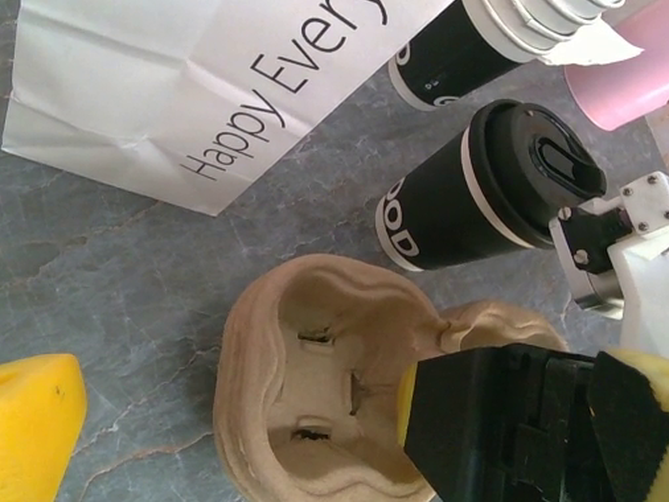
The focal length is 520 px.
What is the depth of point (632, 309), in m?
0.17
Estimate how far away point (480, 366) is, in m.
0.18
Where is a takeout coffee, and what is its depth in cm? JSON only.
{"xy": [492, 185], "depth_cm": 26.3}
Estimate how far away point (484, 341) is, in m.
0.28
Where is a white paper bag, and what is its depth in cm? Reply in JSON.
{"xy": [175, 0], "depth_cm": 16.4}
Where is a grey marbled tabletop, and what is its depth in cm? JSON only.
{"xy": [69, 251], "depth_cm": 24.5}
